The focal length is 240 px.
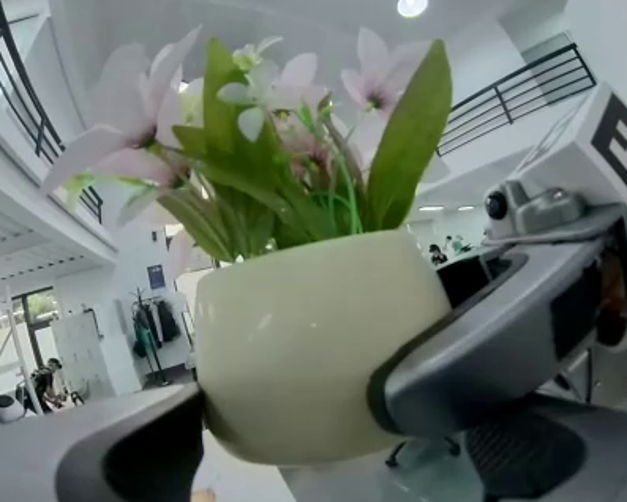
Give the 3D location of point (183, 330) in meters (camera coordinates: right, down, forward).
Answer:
(-2.671, 1.571, 4.475)

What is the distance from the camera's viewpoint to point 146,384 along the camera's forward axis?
3653 mm

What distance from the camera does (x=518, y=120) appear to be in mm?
2837

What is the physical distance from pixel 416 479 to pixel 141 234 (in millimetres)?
5751

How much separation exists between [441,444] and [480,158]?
438.8cm

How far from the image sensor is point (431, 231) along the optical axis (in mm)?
7515

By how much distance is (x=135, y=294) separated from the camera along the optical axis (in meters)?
4.180

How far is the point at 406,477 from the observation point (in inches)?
35.76

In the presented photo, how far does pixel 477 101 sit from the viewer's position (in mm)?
3424

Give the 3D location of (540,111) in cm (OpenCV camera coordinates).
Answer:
(345.4, -233.0, 249.2)

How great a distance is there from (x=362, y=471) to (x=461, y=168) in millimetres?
4771

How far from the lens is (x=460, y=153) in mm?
3869

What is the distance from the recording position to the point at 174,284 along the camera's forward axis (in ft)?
15.040

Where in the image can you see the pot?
[299,365]
